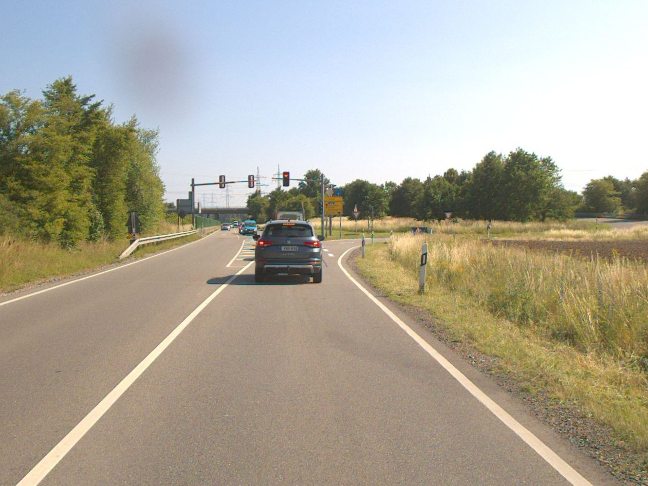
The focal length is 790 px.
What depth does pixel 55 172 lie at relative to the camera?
104 feet

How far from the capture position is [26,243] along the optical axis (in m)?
24.9

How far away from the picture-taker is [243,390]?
7.22 meters

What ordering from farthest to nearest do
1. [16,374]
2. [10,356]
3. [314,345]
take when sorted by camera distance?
[314,345], [10,356], [16,374]

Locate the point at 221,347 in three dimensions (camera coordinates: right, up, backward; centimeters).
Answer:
(-128, -124, -981)

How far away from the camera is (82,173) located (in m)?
35.1

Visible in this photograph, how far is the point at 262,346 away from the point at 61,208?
2459 cm

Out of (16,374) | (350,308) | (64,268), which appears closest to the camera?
(16,374)

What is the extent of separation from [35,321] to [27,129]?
72.2ft

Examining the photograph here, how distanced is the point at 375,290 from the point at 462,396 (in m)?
11.2

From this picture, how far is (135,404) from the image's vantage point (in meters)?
6.73

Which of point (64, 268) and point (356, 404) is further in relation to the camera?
point (64, 268)

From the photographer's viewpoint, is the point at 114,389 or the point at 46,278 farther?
the point at 46,278

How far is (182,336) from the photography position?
10563mm

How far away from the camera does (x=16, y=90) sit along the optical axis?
105 feet

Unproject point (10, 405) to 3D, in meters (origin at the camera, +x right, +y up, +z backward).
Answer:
(-2.61, -1.29, -6.50)

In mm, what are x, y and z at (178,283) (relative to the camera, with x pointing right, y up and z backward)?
(-3648, -966, -19700)

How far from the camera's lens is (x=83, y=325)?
11532 mm

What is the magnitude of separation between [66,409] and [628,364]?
6.21 meters

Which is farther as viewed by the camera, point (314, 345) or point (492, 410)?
point (314, 345)

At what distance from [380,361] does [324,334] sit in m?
2.06

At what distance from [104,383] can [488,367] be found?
4.04 m

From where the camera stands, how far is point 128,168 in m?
53.9
